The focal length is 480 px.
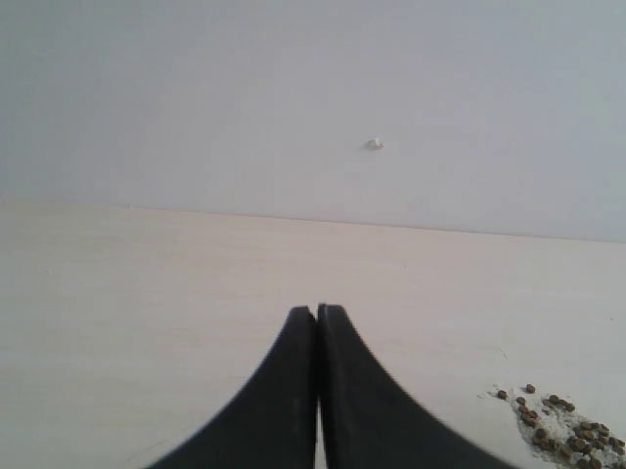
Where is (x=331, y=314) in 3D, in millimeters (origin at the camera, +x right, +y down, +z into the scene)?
(5, 23, 110)

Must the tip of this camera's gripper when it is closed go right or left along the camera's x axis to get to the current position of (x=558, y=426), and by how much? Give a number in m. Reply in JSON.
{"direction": "right", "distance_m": 0.187}

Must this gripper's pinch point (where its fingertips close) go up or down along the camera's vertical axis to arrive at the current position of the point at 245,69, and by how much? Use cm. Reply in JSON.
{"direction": "up", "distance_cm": 21.2}

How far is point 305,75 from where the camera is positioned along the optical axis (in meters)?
0.61

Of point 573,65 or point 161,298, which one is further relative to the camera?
point 573,65

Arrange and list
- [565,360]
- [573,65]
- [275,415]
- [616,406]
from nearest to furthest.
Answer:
[275,415] < [616,406] < [565,360] < [573,65]

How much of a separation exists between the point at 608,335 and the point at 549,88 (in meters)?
0.32

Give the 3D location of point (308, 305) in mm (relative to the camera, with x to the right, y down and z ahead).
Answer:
(-3, 95, 496)

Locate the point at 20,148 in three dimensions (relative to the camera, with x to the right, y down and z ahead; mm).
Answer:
(-385, -86, 643)

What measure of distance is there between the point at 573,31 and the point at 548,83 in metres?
0.07

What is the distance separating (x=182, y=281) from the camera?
515 mm

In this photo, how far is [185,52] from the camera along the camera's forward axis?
598 millimetres

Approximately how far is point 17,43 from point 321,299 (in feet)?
1.57

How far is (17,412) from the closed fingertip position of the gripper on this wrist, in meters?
0.32

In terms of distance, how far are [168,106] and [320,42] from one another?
8.30 inches

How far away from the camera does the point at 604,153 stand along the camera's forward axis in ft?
2.20

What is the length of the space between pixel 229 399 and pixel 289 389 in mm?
316

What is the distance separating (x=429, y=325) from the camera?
0.48 meters

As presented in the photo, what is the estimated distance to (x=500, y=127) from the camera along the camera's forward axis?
652 millimetres

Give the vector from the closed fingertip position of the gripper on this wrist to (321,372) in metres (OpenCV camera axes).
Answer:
(0.000, 0.000, -0.023)

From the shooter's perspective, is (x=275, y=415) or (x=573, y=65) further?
(x=573, y=65)

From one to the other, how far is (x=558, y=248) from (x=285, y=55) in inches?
18.23

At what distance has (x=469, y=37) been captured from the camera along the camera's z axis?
602 mm

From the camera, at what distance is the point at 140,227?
0.63 metres

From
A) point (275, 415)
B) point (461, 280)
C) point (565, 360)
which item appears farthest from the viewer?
point (461, 280)

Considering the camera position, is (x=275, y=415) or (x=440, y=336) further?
(x=440, y=336)

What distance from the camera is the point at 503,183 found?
686mm
